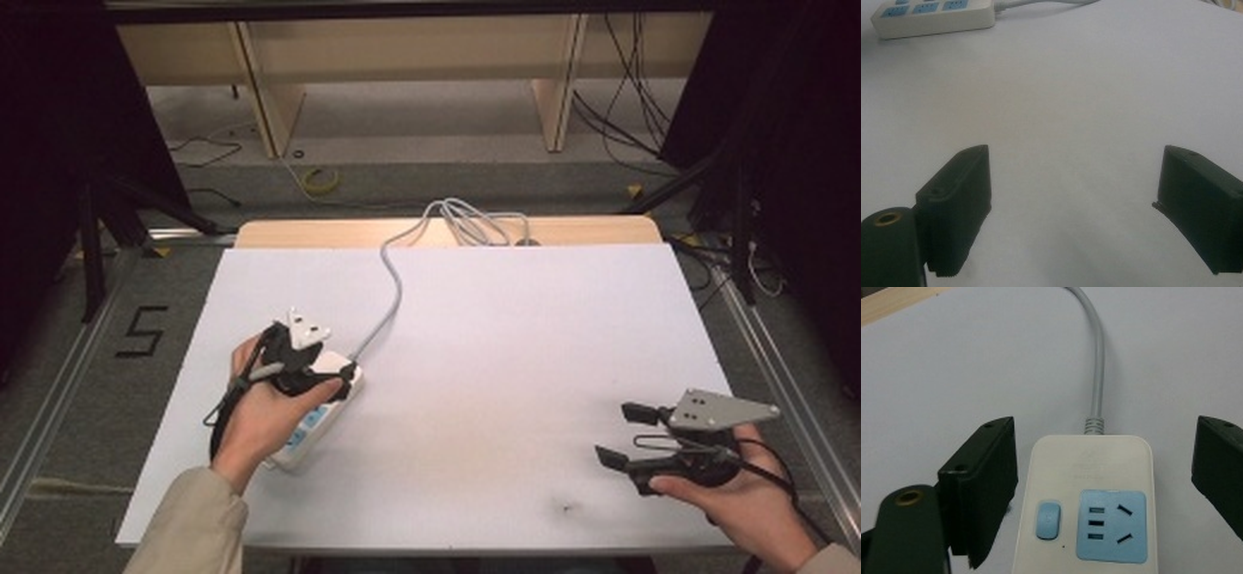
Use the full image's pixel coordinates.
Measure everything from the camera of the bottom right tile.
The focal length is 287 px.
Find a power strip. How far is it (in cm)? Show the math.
Pixel: (1090, 475)
Edges: (1022, 504), (1155, 504)
Size in the image = 1155 − 1022 = 133 px
Real size ≈ 7.0 cm
Distance = focal length × real size ÷ size in the image = 287 × 7.0 ÷ 133 = 15.1 cm
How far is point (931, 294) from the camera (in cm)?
33.0
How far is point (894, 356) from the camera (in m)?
0.27
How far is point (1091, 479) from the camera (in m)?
0.16
